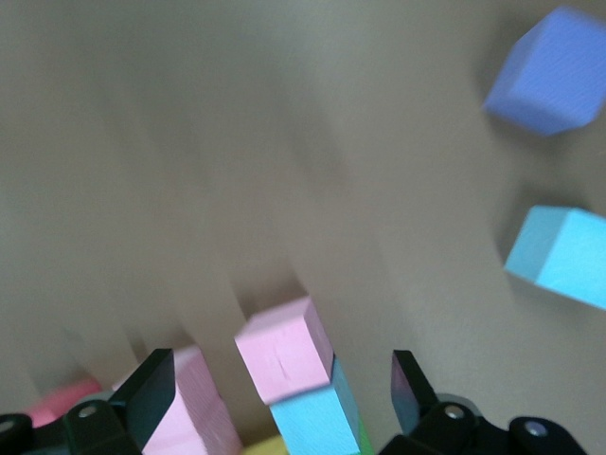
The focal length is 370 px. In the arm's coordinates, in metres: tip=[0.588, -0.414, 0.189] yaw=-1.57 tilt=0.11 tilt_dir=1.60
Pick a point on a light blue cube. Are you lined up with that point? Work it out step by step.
Light blue cube: pixel (316, 421)
Going straight down, the gripper lands at: (317, 277)
Error right in the image ≈ 0.003 m
Error up in the image ≈ -0.110 m
Image right, in the arm's axes = (cos(yaw), sin(yaw)) = (cos(-1.57), sin(-1.57)) = (0.001, -1.000)
Image up, in the arm's axes = (-sin(yaw), cos(yaw)) = (1.000, 0.001)
Move = error right × image right + error up × image up = 0.003 × (0.001, -1.000) + (-0.110) × (1.000, 0.001) = (-0.110, -0.003) m
Goal = tip + move = (0.588, -0.414) + (-0.110, -0.003) = (0.478, -0.417) m
Distance to move = √((-0.110)² + (-0.003)²) = 0.110 m
Lined up (within 0.02 m)? 0.110 ≥ 0.02, so no
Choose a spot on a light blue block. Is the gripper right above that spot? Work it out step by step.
Light blue block: pixel (559, 251)
Going straight down, the gripper lands at: (317, 277)
Error right in the image ≈ 0.186 m
Error up in the image ≈ 0.034 m
Image right, in the arm's axes = (cos(yaw), sin(yaw)) = (cos(-1.57), sin(-1.57)) = (0.001, -1.000)
Image up, in the arm's axes = (-sin(yaw), cos(yaw)) = (1.000, 0.001)
Move = error right × image right + error up × image up = 0.186 × (0.001, -1.000) + 0.034 × (1.000, 0.001) = (0.034, -0.186) m
Goal = tip + move = (0.588, -0.414) + (0.034, -0.186) = (0.622, -0.600) m
Distance to move = √(0.034² + (-0.186)²) = 0.189 m
Lined up (within 0.02 m)? 0.189 ≥ 0.02, so no
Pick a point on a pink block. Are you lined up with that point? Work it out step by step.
Pink block: pixel (282, 343)
Going straight down, the gripper lands at: (317, 277)
Error right in the image ≈ -0.025 m
Error up in the image ≈ -0.044 m
Image right, in the arm's axes = (cos(yaw), sin(yaw)) = (cos(-1.57), sin(-1.57)) = (0.001, -1.000)
Image up, in the arm's axes = (-sin(yaw), cos(yaw)) = (1.000, 0.001)
Move = error right × image right + error up × image up = -0.025 × (0.001, -1.000) + (-0.044) × (1.000, 0.001) = (-0.044, 0.025) m
Goal = tip + move = (0.588, -0.414) + (-0.044, 0.025) = (0.544, -0.389) m
Distance to move = √((-0.044)² + 0.025²) = 0.051 m
Lined up (within 0.02 m)? 0.051 ≥ 0.02, so no
